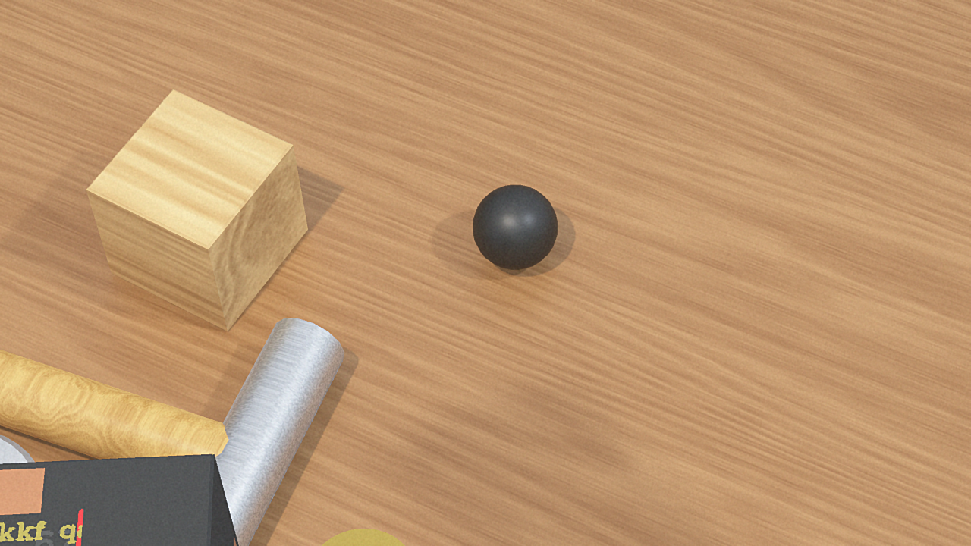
A straight line from the cube at pixel (x=199, y=208) to the ball at pixel (x=515, y=227) would be 11.2 cm long.
Measured from the camera, the ball at pixel (x=515, y=227) is 81.1 cm away.
Looking through the camera, the cube at pixel (x=199, y=208) is about 79.0 cm away.
Seen from the camera, pixel (x=214, y=203) lies at a depth of 79.1 cm.
